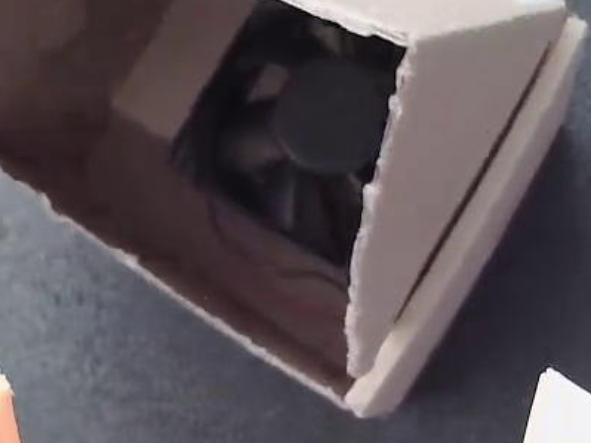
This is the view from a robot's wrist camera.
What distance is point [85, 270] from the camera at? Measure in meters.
0.333 meters
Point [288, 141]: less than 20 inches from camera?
yep
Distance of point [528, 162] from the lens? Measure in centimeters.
24.3 centimeters
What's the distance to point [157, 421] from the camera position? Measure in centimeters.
31.5 centimeters
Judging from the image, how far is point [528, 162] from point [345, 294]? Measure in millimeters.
92 millimeters
